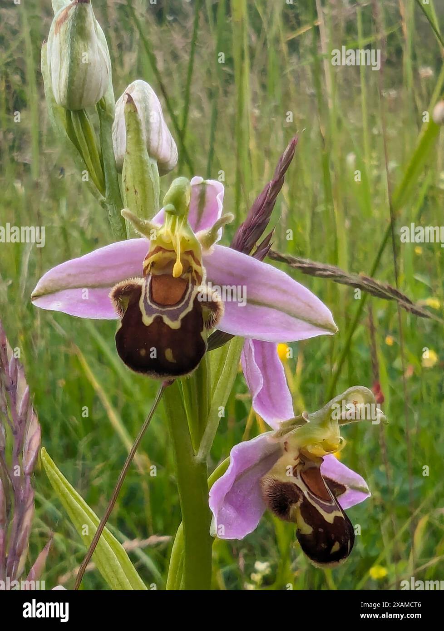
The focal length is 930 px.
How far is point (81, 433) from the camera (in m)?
0.14
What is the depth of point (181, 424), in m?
0.10
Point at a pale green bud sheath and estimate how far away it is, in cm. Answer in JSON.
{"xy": [138, 170], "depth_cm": 9.8}
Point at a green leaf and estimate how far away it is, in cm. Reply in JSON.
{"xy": [87, 518], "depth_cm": 10.5}
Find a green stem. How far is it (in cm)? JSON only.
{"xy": [190, 495], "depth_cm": 9.9}
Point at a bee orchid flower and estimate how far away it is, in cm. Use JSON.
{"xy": [183, 288], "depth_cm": 9.2}
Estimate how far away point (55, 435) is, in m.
0.14
